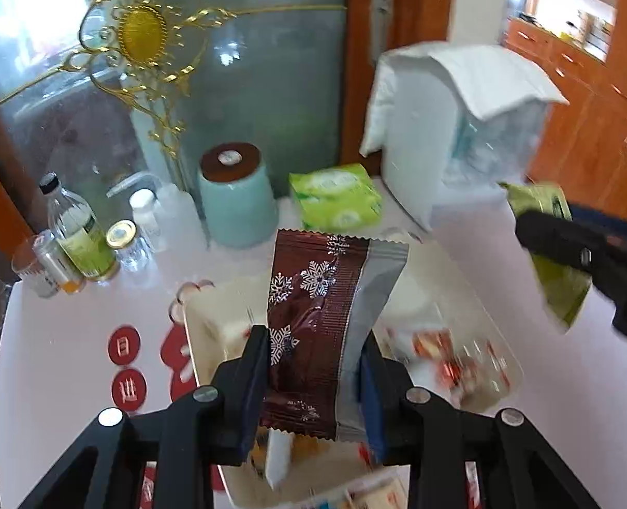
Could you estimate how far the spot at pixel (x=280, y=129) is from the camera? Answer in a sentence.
The z-distance from the camera to the spot at pixel (x=280, y=129) is 49.9 cm.
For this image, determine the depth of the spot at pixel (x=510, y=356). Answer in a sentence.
Seen from the camera, the spot at pixel (x=510, y=356) lies at a depth of 28.0 cm.
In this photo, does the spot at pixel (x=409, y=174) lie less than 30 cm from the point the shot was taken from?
No.
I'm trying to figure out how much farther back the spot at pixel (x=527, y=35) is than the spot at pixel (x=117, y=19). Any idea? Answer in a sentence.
With the spot at pixel (x=117, y=19) set to zero depth, the spot at pixel (x=527, y=35) sits at 97.5 cm.
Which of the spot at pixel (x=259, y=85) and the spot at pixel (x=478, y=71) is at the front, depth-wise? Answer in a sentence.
Looking at the spot at pixel (x=259, y=85) and the spot at pixel (x=478, y=71), the camera sits closer to the spot at pixel (x=478, y=71).
